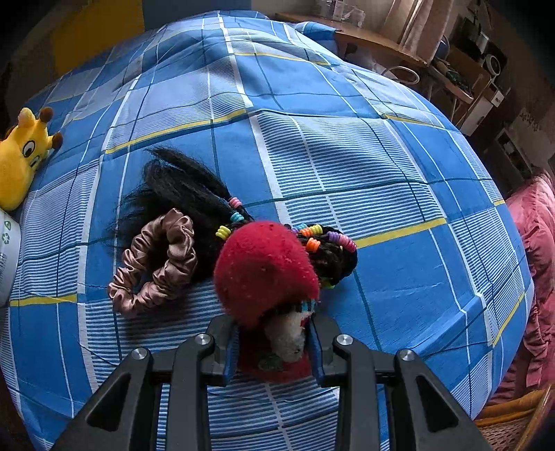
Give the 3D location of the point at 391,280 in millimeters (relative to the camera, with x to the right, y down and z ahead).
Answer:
(88, 28, 140)

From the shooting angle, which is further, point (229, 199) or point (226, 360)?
point (229, 199)

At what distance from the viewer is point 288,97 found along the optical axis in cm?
21.4

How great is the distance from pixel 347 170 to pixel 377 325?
0.431 feet

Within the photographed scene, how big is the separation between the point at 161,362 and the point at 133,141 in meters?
0.219

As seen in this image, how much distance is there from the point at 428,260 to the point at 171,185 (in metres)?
0.206

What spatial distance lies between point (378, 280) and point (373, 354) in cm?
7.9

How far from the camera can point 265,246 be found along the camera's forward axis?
0.072m

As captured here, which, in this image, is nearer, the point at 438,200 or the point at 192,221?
the point at 192,221

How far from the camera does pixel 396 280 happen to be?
0.459ft

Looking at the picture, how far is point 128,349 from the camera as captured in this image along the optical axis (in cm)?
10.7

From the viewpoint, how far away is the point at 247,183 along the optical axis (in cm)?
16.3

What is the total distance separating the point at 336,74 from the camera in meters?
0.254

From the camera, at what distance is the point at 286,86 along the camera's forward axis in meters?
0.222

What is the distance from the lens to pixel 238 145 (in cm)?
17.7

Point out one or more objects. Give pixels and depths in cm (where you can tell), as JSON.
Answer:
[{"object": "wooden desk", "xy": [382, 42]}, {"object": "black hairpiece", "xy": [180, 187], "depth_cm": 12.0}, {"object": "yellow giraffe plush", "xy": [24, 153]}, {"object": "red-hatted doll", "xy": [264, 271], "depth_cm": 7.3}, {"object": "pink satin scrunchie", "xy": [156, 267], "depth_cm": 12.0}, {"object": "blue checked bedspread", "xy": [347, 156], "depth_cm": 17.8}]

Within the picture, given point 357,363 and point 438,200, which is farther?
point 438,200

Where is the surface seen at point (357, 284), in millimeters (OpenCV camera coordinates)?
(58, 29, 137)
